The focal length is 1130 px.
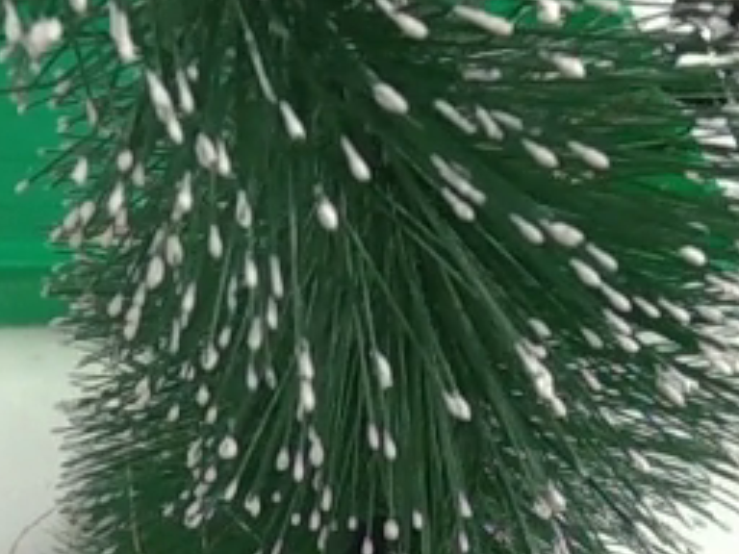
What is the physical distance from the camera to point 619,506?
0.456 ft

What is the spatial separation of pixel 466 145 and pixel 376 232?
1.3cm

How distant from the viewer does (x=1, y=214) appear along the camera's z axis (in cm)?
46.9

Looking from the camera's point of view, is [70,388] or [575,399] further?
[70,388]

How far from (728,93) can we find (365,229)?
43 millimetres

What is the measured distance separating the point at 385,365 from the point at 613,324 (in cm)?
2.6

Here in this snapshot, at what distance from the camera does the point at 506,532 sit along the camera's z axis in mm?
131

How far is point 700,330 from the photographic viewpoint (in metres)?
0.133

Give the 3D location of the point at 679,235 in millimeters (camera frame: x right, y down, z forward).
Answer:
(35, -5, 128)

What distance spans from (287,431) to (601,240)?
44mm

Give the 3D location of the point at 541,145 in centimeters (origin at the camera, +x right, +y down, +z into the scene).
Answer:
(1.9, -1.4, 12.4)

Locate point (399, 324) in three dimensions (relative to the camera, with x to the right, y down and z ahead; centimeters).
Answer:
(0.3, 0.6, 12.6)

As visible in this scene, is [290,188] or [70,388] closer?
[290,188]

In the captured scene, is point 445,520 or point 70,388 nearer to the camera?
point 445,520

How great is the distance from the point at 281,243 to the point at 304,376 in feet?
0.050

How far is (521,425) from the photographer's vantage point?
130 millimetres

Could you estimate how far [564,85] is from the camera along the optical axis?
12.4 centimetres

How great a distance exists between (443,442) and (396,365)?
0.41 inches

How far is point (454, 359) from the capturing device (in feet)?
0.417

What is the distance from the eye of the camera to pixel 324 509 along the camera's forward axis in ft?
0.448

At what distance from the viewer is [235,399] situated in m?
0.144
